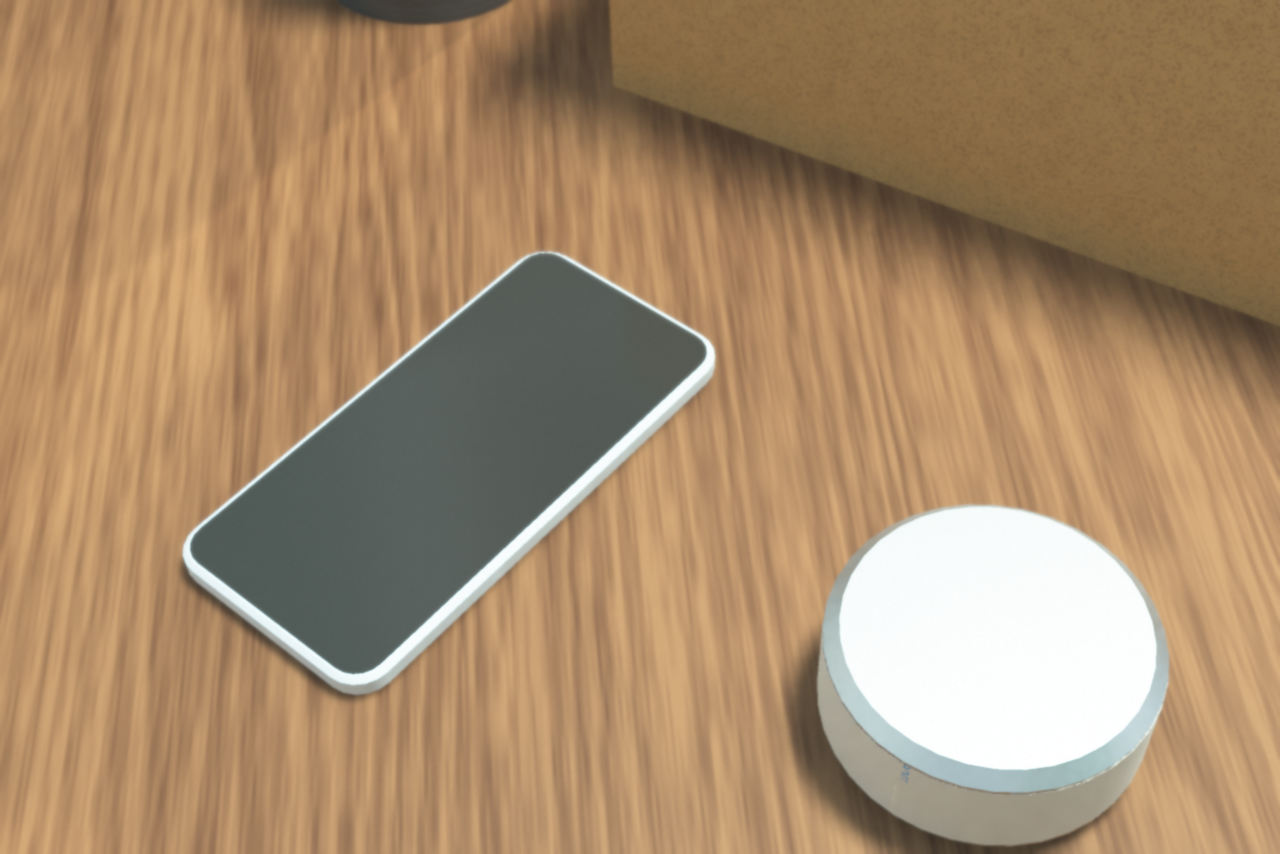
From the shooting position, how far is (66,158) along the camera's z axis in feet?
2.06

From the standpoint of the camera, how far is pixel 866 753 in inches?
17.62

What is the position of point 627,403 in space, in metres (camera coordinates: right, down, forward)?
(-0.004, -0.007, 0.540)

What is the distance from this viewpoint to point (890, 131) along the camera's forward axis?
0.59 m

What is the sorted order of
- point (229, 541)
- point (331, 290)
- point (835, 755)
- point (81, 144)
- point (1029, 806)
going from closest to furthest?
point (1029, 806)
point (835, 755)
point (229, 541)
point (331, 290)
point (81, 144)

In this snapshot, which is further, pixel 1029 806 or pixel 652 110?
pixel 652 110

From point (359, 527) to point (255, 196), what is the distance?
6.05 inches

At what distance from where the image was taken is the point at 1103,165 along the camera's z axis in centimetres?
55.8

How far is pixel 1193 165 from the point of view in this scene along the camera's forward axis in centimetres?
54.0

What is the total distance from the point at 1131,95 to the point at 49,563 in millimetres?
337

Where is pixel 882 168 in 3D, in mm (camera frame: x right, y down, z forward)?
(80, -85, 606)

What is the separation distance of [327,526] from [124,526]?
0.201 ft

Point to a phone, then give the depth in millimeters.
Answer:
[447,470], 526 millimeters

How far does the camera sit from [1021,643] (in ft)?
1.48

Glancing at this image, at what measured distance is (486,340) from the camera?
1.830 feet

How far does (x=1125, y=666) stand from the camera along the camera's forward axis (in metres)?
0.45

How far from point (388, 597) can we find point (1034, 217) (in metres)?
0.24

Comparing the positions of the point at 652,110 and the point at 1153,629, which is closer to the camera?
the point at 1153,629
